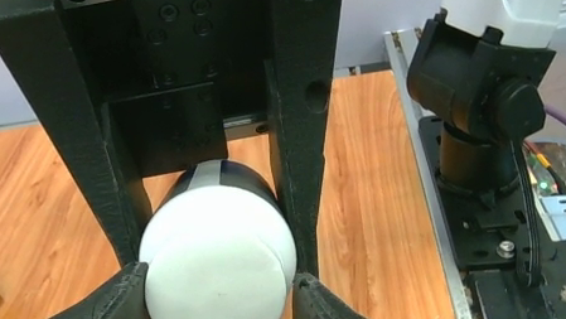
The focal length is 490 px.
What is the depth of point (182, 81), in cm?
17.1
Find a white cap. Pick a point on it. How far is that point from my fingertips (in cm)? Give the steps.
Where the fingertips would meet: at (219, 278), depth ≈ 14.9 cm
White cap: at (218, 247), depth ≈ 13.0 cm
Ahead = object depth − fingertip depth = 13.0 − 14.9 = -1.9 cm
Right of the fingertips ≈ 0.0 cm
Down from the fingertips ≈ -1.1 cm
Distance = √(ahead² + right² + down²) = √((-1.9)² + 0.0² + (-1.1)²) = 2.2 cm
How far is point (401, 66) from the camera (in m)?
0.609
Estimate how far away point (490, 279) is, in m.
0.372
